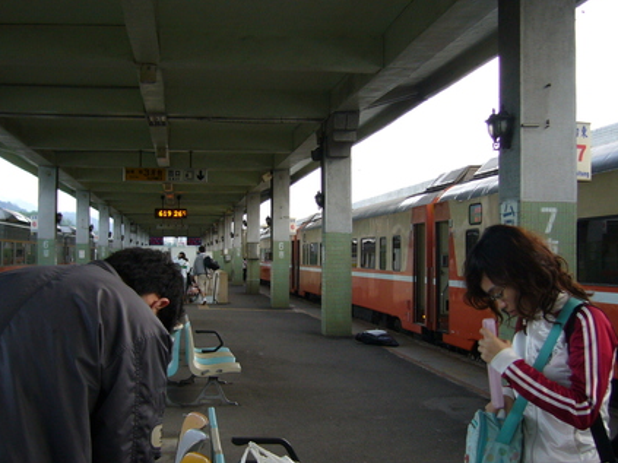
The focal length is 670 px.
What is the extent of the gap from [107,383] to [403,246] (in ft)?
40.4

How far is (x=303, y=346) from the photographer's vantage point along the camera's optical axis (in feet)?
40.0

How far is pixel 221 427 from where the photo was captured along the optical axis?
258 inches

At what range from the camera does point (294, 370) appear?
980cm

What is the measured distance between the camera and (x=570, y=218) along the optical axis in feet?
20.5

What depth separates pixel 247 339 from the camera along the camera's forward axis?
42.6 ft

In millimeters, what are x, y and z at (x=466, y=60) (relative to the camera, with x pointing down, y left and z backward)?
(-2854, -2634, -11170)

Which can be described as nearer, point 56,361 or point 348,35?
point 56,361

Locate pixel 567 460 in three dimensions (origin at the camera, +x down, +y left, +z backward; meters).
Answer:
(0.79, -0.89, -2.29)

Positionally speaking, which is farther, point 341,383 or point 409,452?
point 341,383

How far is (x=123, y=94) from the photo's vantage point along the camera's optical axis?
45.6 feet

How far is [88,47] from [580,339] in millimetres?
9417

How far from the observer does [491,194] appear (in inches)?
389

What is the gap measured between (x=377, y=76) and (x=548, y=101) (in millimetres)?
4883

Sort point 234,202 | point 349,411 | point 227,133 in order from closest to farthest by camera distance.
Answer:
point 349,411 → point 227,133 → point 234,202

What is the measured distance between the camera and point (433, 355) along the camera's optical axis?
11.6m

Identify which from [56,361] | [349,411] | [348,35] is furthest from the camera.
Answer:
[348,35]

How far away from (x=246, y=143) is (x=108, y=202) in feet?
68.9

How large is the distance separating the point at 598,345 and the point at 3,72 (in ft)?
42.3

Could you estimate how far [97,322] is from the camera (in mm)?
1665

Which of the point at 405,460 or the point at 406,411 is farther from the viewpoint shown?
the point at 406,411

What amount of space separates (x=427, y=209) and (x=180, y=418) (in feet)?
22.9

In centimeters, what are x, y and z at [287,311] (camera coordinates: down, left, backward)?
(236, 65, -1956)
